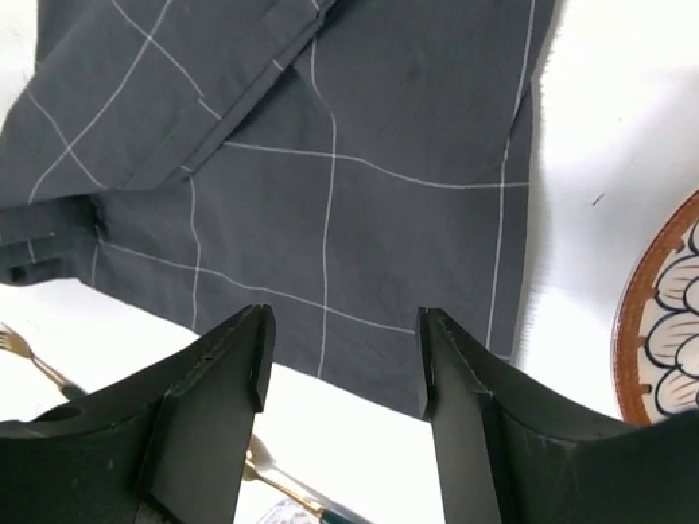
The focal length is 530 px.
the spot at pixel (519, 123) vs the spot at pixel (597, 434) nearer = the spot at pixel (597, 434)
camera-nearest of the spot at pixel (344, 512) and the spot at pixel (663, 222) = the spot at pixel (663, 222)
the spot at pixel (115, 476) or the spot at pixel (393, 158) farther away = the spot at pixel (393, 158)
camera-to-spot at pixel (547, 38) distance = 0.205 m
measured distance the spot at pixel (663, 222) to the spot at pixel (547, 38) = 0.088 m
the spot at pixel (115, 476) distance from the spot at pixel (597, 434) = 0.058 m
